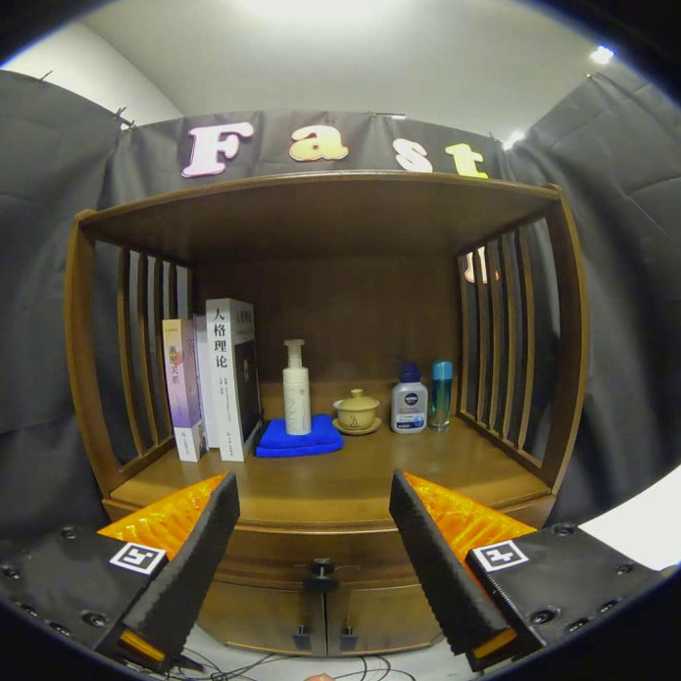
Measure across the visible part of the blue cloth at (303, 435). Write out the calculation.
True span ≈ 12.5 cm
Opposite edges: (259, 439), (339, 432)
Span in pixels = √((339 − 259)² + (439 − 432)²) = 80 px
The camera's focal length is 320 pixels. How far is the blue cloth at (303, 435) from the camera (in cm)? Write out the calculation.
Distance = focal length × true span / span in pixels = 320 × 12.5 / 80 = 50.0 cm
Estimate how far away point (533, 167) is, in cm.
106.5
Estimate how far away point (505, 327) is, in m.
0.405
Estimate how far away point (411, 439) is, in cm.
50.3
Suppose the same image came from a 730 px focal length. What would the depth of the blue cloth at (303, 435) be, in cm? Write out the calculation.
Distance = focal length × true span / span in pixels = 730 × 12.5 / 80 = 114.1 cm
